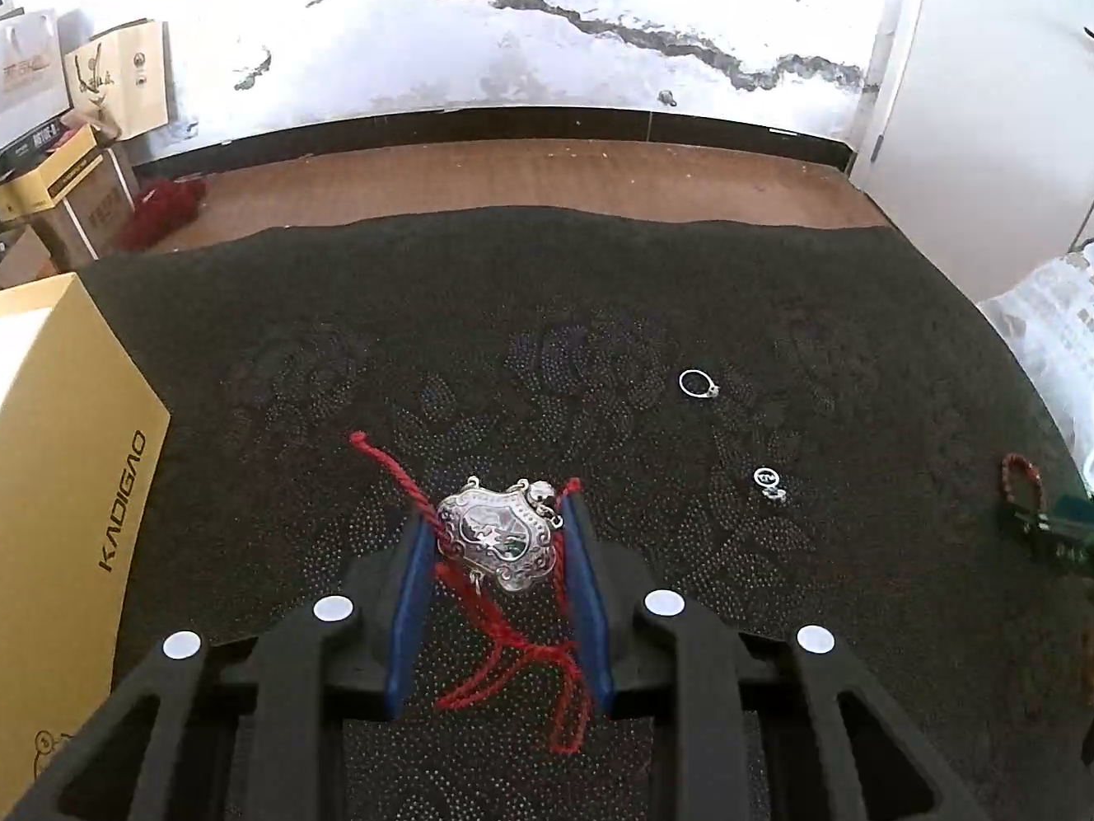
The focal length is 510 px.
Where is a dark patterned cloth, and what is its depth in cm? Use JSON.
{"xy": [408, 362], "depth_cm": 26.6}
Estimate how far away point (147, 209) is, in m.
1.093
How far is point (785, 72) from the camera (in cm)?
116.1
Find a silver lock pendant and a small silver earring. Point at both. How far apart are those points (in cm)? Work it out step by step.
Silver lock pendant: at (498, 539), depth ≈ 11.4 cm
Small silver earring: at (770, 483), depth ≈ 21.5 cm
Difference across the image ≈ 13.3 cm
Depth difference = 21.5 − 11.4 = 10.1 cm
Total distance = √(difference across the image² + depth difference²) = √(13.3² + 10.1²) = 16.7 cm
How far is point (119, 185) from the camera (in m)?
1.043
